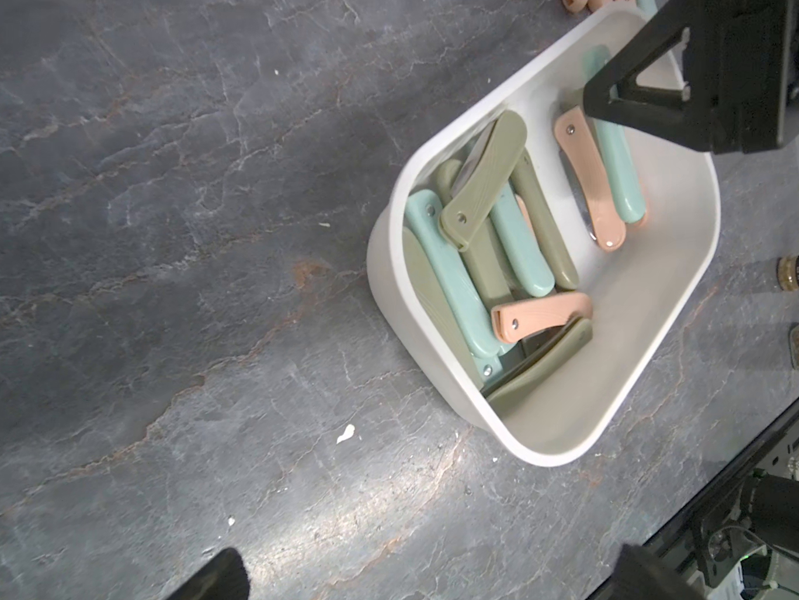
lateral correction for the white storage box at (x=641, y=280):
right 16 cm
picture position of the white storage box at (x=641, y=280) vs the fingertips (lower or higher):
higher
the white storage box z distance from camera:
29 cm
